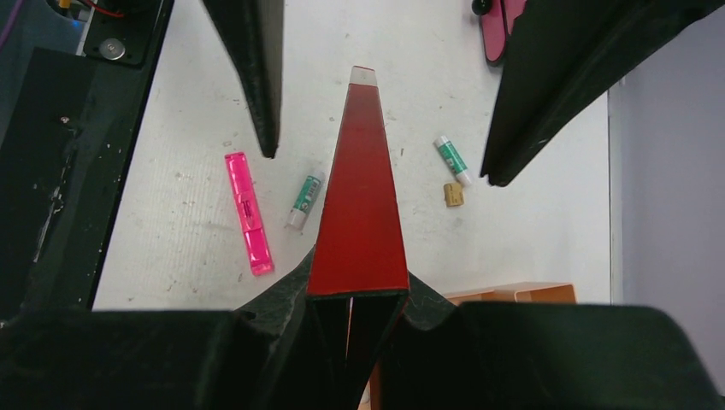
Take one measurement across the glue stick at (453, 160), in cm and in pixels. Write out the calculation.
Actual size: about 8.2 cm
Edges: (439, 138), (470, 185)
Apparent size = sqrt((470 - 439)^2 + (185 - 138)^2) = 56 px
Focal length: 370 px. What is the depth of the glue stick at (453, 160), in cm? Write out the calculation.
Distance = focal length * actual size / apparent size = 370 * 8.2 / 56 = 54.2 cm
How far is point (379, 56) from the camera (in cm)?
56.0
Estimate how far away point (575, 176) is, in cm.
59.4
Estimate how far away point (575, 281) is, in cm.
55.9
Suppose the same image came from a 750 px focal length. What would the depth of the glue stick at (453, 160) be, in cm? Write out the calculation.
Distance = focal length * actual size / apparent size = 750 * 8.2 / 56 = 109.8 cm
